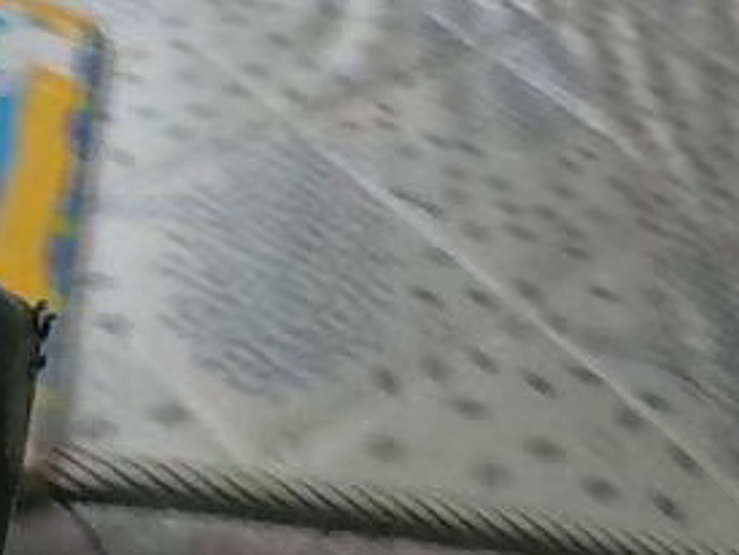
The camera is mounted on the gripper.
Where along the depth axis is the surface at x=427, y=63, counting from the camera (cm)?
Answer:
41.3 cm.
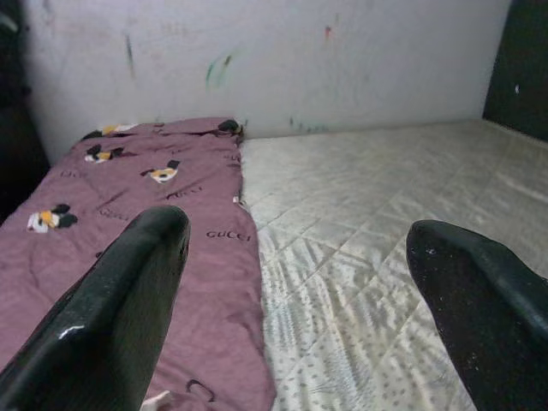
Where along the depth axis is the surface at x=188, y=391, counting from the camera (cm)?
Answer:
43.8 cm.
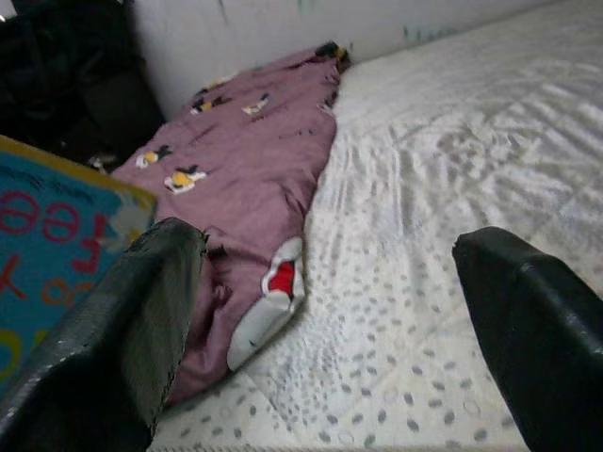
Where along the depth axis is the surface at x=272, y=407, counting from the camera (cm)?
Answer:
28.5 cm.
